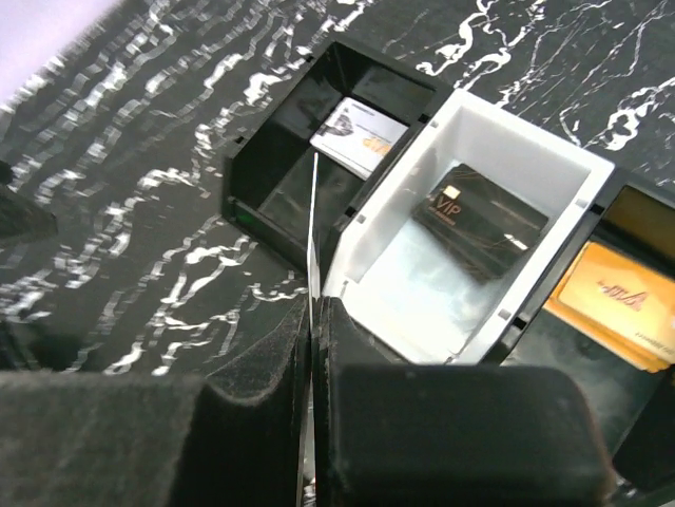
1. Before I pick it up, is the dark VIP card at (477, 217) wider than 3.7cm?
yes
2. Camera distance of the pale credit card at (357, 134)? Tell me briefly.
Maybe 38.3cm.
